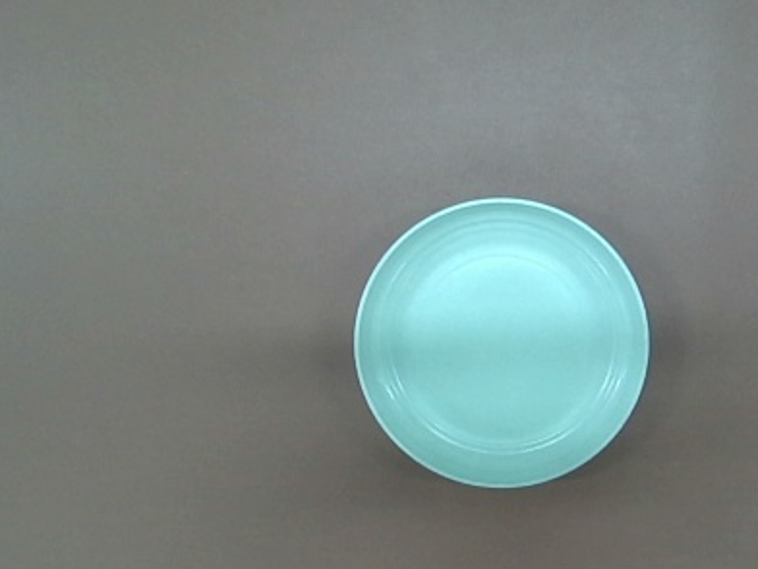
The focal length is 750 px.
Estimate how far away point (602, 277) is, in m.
0.502
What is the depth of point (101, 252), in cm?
52.6
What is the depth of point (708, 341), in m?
0.521
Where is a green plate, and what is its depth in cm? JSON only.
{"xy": [499, 322], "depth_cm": 51.9}
